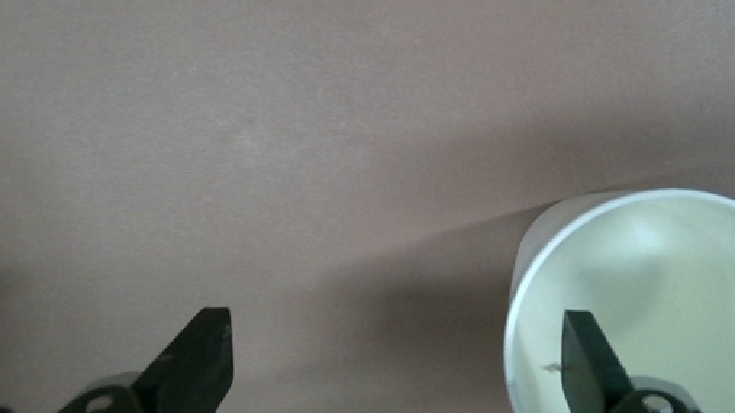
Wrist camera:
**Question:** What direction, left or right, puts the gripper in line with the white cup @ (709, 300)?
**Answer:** Right, judging by the image.

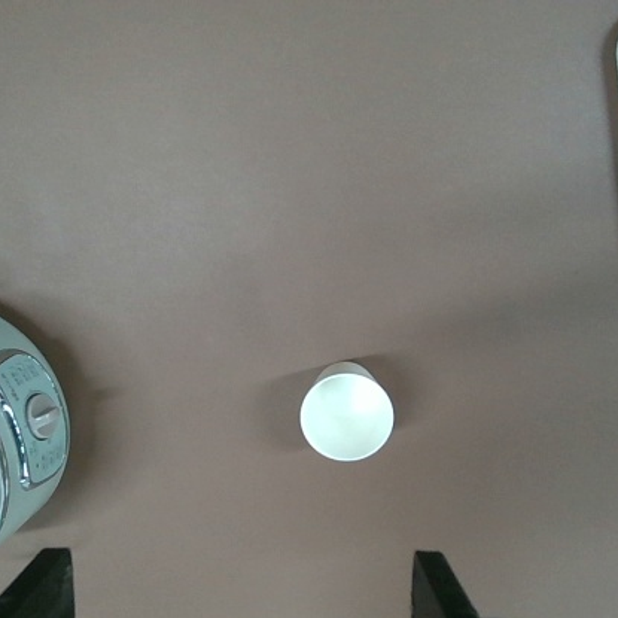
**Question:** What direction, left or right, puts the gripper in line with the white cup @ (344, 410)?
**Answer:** Right, judging by the image.

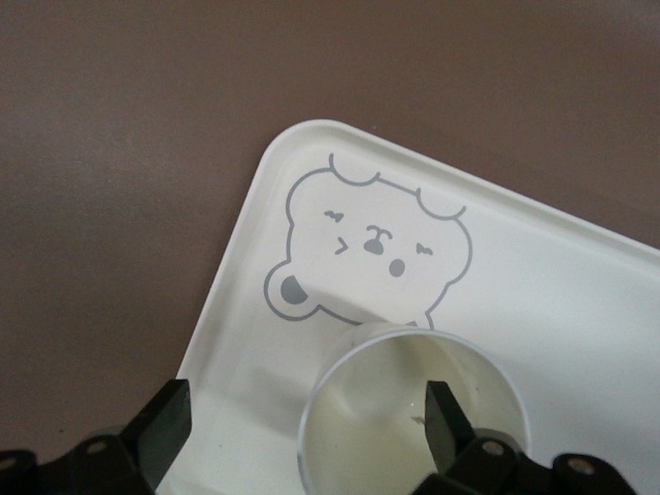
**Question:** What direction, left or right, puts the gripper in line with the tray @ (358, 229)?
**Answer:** Right, judging by the image.

